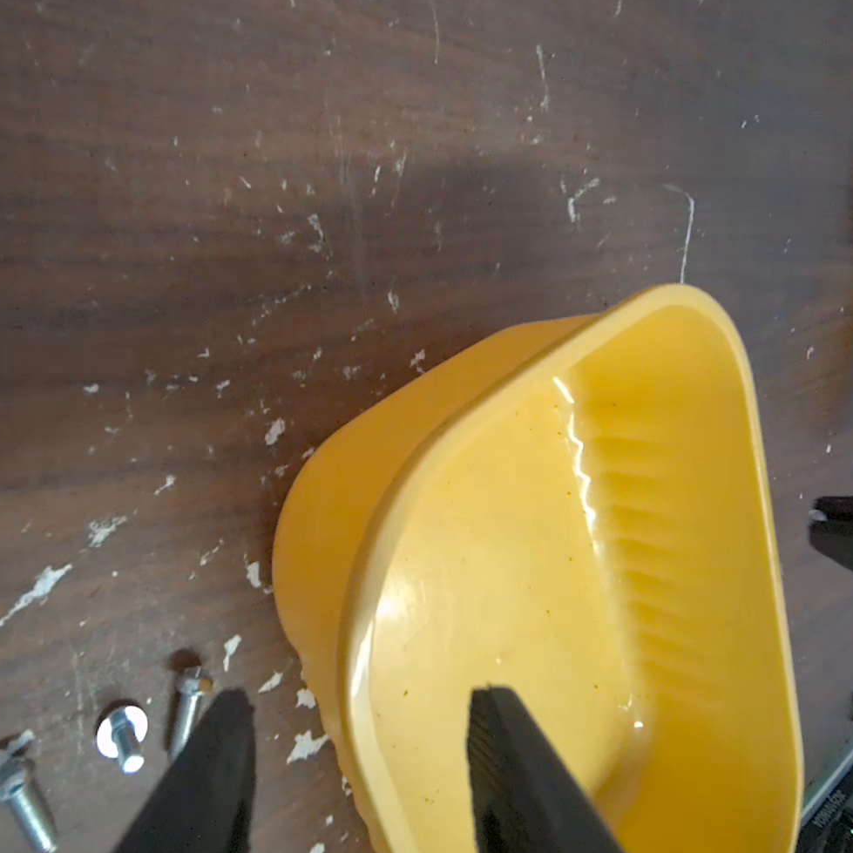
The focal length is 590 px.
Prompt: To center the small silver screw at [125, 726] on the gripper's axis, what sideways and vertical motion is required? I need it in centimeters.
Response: Go 5.9 centimeters left and 5.2 centimeters down.

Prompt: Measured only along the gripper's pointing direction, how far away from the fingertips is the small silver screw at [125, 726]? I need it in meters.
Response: Looks like 0.035 meters.

